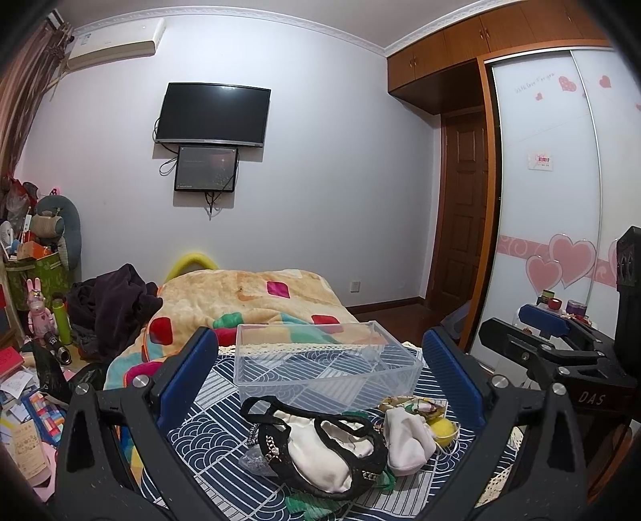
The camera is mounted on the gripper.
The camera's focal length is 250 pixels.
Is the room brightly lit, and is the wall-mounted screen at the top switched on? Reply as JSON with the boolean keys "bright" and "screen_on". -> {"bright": true, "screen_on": false}
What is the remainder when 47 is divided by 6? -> The remainder is 5, since 6 times 7 is 42.
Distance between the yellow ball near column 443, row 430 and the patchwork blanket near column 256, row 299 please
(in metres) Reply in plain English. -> Around 0.685 meters, point to point.
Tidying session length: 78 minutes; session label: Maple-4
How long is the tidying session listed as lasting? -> 78 minutes
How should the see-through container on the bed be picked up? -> Grip it gently by its rim or opposite sides, so the thin walls don't bend or crack.
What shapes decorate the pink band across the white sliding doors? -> Large pink hearts decorate the band.
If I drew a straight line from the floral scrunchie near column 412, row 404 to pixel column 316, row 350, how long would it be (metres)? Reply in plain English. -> It's about 0.244 meters.
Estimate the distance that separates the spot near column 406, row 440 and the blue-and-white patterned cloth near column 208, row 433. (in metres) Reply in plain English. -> roughly 0.230 meters
